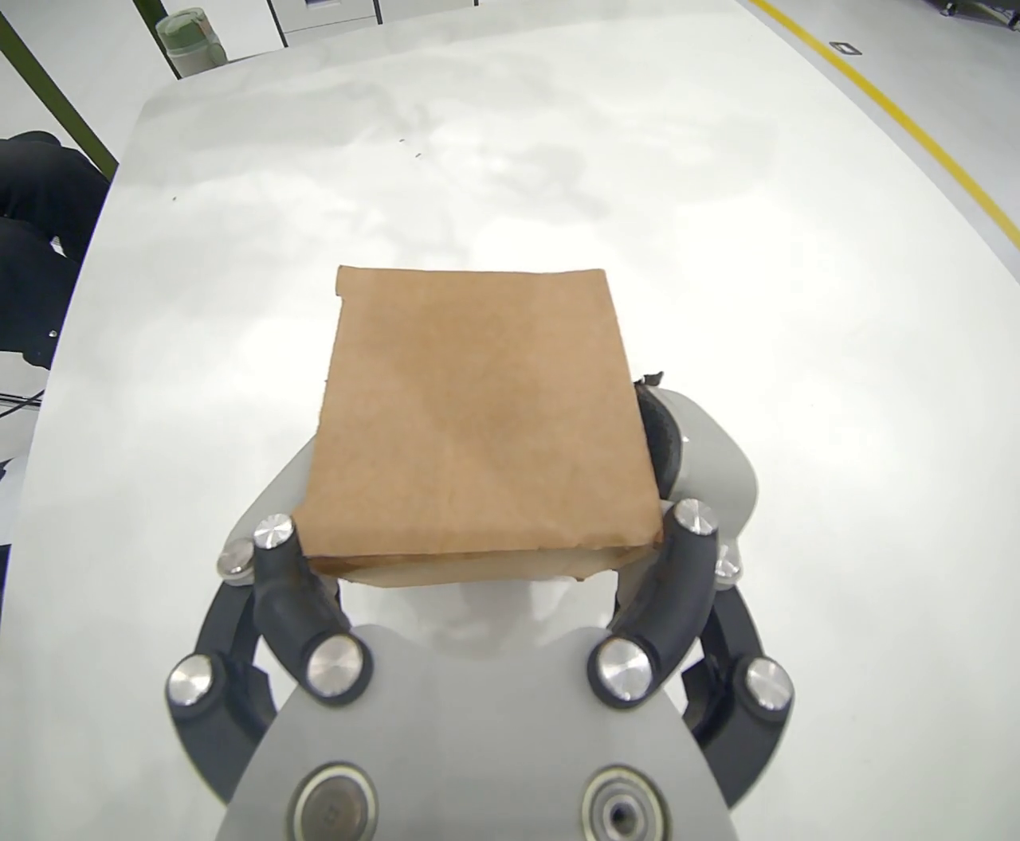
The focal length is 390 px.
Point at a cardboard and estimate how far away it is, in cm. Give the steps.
Pixel: (480, 442)
Edges: (320, 425), (642, 429)
Size in the image = sqrt((642 - 320)**2 + (429 - 425)**2) = 322 px
True size ~ 7.6 cm
Distance = focal length * true size / size in the image = 390 * 7.6 / 322 = 9.2 cm
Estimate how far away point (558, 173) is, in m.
0.249
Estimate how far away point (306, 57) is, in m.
0.339
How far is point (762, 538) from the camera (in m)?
0.155
